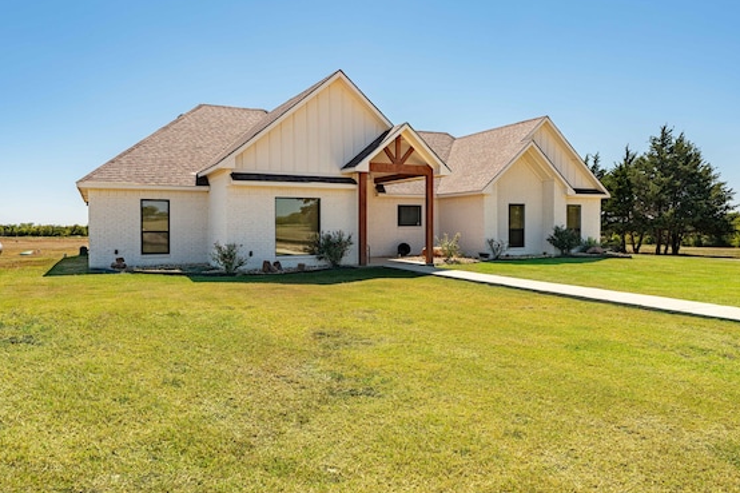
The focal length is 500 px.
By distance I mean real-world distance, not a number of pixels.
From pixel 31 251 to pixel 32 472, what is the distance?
28816mm

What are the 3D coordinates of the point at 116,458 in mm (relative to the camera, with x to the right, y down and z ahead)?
(-1896, 1589, 3720)

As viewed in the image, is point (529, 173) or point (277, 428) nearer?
point (277, 428)

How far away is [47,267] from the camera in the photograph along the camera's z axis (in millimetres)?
18298

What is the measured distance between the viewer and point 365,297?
11364 millimetres

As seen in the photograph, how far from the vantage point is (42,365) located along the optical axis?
19.4ft

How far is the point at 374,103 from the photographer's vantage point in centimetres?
1920

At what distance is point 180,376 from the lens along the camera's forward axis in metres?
5.61

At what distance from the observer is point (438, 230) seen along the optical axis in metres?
25.7

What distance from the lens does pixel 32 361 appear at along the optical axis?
6044 millimetres

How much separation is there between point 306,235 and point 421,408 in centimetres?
1412

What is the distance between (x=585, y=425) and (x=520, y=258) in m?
18.9

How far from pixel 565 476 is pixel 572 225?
953 inches

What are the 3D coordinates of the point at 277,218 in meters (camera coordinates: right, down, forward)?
(-3.38, -1.03, 17.98)

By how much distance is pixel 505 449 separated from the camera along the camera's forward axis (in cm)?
393

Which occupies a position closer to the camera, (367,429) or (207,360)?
(367,429)

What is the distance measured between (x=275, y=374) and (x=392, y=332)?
257cm

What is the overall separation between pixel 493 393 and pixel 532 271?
12.3m

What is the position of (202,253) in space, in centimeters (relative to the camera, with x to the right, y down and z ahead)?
(-666, 26, 1961)

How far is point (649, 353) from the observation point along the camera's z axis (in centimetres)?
667

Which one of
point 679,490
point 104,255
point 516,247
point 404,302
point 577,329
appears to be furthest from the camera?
point 516,247

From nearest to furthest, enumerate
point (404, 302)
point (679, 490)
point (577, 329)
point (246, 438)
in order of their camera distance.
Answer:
point (679, 490) → point (246, 438) → point (577, 329) → point (404, 302)

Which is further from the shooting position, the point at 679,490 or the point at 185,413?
the point at 185,413
